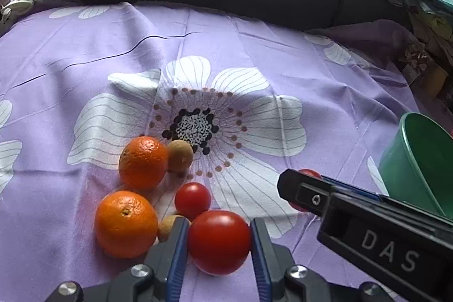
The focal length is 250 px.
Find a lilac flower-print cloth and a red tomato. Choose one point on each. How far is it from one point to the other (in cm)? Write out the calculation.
Lilac flower-print cloth: at (13, 170), depth ≈ 17.2 cm
Red tomato: at (220, 240), depth ≈ 11.1 cm
Offset in the image plane ≈ 20.2 cm
Depth offset = 17.2 - 11.1 = 6.1 cm
Distance = sqrt(offset in the image plane^2 + depth offset^2) = sqrt(20.2^2 + 6.1^2) = 21.1 cm
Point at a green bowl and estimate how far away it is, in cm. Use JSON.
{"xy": [424, 159], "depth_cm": 28.0}
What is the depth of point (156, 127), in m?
0.224
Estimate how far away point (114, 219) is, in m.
0.140
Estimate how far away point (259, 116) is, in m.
0.252
